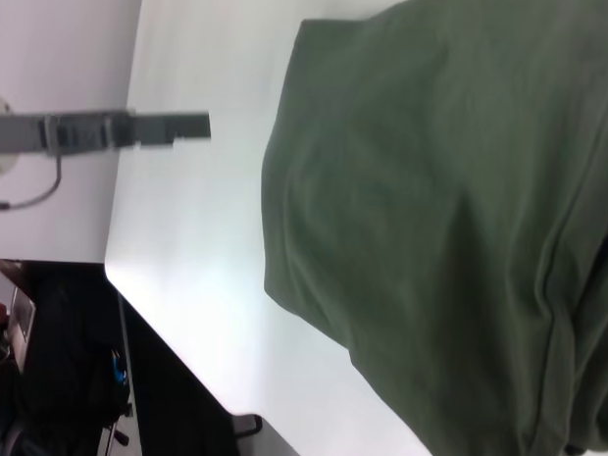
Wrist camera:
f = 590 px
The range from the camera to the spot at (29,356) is 177 centimetres.
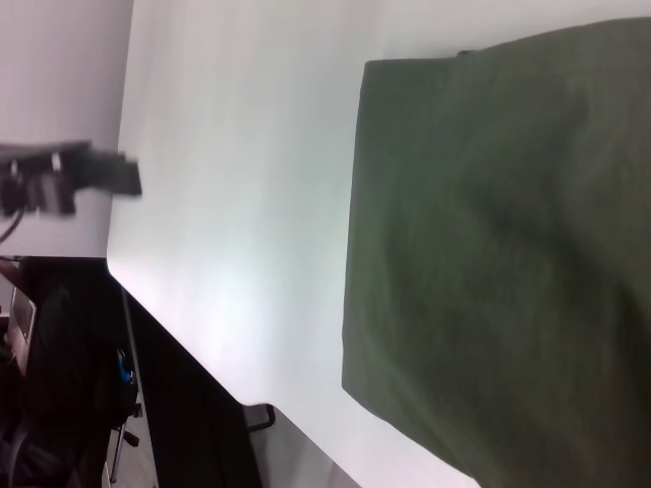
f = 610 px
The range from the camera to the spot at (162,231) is 69 centimetres.
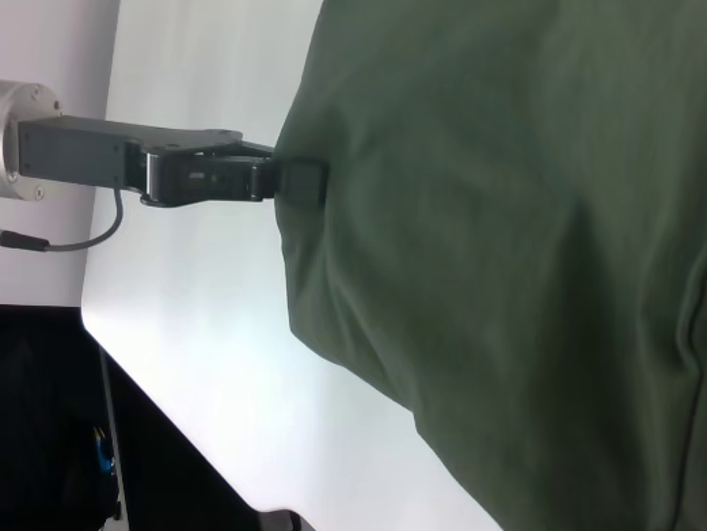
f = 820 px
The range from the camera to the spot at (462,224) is 35 centimetres.
